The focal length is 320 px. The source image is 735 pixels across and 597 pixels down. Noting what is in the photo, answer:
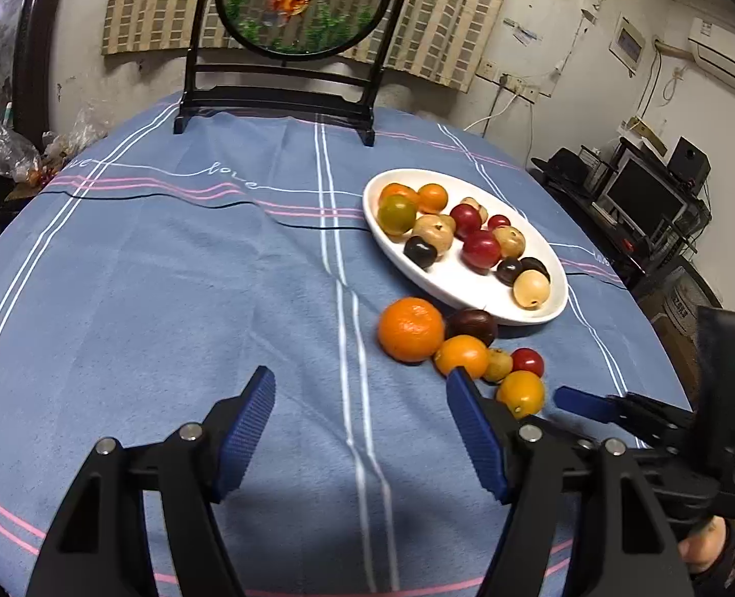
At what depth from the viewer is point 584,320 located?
1.089ft

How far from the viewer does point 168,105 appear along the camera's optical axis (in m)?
0.429

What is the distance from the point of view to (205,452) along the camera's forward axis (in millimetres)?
66

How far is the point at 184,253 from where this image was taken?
0.228 metres

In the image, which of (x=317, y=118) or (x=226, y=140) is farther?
(x=317, y=118)

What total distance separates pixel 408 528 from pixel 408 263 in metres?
0.190

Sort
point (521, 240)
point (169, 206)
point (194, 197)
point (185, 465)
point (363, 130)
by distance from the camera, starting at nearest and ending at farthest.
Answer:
point (185, 465) → point (169, 206) → point (194, 197) → point (521, 240) → point (363, 130)

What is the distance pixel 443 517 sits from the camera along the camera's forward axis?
15.0 centimetres

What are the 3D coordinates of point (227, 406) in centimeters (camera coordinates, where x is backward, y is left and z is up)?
(-8.6, 4.3, -3.4)

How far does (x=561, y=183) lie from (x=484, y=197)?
1009 millimetres

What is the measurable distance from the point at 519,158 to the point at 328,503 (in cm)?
158.8

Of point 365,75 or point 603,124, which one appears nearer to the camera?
point 365,75

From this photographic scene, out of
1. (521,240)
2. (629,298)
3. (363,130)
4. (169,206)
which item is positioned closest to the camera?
(169,206)

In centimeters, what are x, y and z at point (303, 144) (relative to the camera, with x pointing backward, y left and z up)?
(-43.1, 9.7, 23.5)

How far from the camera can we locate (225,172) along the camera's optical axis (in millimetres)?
309

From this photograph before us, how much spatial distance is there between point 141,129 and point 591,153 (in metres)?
1.718

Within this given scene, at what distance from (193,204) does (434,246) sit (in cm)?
23.8

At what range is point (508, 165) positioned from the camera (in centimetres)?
62.5

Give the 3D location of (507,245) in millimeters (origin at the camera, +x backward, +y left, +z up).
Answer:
(-336, -163, 60)

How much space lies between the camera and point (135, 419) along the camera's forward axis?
137mm

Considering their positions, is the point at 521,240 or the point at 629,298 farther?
the point at 629,298

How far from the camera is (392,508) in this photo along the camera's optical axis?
0.485ft

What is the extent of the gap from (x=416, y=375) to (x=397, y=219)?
0.484 ft
